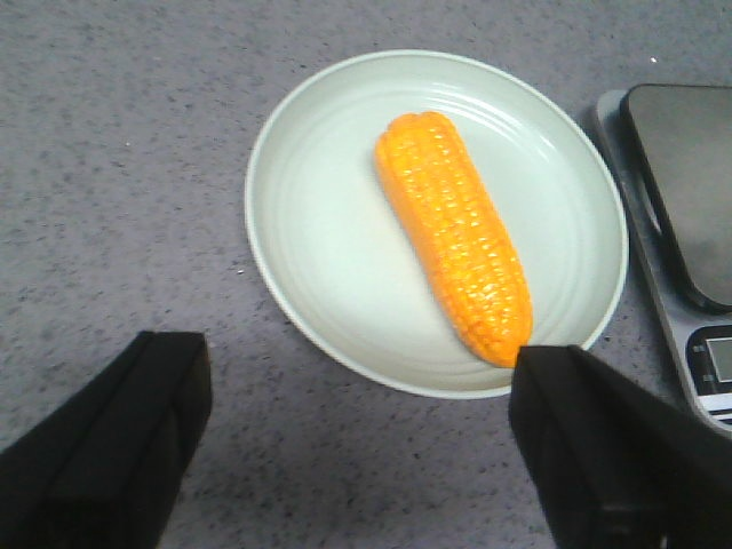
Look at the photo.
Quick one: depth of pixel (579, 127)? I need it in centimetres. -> Approx. 35.9 cm
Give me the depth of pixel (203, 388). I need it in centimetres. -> Approx. 10.1 cm
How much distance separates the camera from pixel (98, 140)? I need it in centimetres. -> Approx. 29.3 cm
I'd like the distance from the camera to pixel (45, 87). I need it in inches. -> Approx. 11.9 in
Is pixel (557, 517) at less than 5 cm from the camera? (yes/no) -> No
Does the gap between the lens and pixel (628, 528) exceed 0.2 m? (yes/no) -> No
